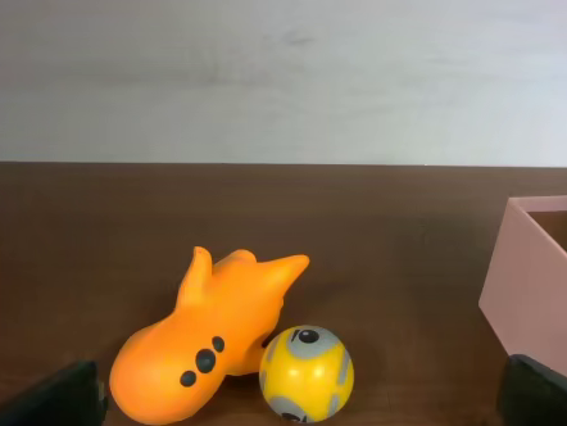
**After rotating the image 360 degrees, does the orange toy appear to the left of the yellow ball?**
yes

**If the wrist camera rolled 180 degrees about its lens axis, on which side of the orange toy would the yellow ball appear, right or left?**
left

